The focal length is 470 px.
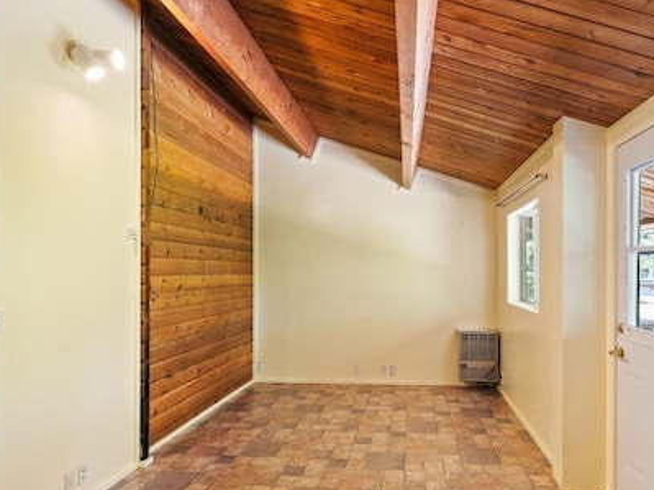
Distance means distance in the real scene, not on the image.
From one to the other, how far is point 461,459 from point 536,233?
6.23 ft

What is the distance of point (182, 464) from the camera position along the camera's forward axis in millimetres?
3220

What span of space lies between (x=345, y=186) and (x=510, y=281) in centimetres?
221

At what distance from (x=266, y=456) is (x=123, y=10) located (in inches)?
123

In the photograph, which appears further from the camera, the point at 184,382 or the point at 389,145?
the point at 389,145

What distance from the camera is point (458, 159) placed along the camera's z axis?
4.64 m

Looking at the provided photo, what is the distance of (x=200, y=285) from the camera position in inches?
167

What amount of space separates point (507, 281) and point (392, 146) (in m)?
1.92

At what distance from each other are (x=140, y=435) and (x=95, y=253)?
1271 millimetres

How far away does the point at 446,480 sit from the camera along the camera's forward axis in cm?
280

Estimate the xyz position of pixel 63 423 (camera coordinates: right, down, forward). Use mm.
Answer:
(-1363, 941, 2539)

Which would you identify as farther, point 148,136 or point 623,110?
point 148,136

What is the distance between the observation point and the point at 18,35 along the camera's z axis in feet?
7.82

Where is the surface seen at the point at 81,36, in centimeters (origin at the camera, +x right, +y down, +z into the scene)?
(-132, -112, 283)

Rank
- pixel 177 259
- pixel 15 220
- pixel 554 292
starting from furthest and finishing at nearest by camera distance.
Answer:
1. pixel 177 259
2. pixel 554 292
3. pixel 15 220

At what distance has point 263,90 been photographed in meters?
3.69

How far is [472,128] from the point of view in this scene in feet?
11.7

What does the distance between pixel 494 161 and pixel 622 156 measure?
1791mm

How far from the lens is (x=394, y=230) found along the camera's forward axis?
5.60 m

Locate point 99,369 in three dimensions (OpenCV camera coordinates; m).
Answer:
(-1.32, 0.74, 2.86)

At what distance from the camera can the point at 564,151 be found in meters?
2.72

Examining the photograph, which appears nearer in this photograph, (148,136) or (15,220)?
(15,220)

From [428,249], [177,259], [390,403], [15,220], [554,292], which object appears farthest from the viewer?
[428,249]
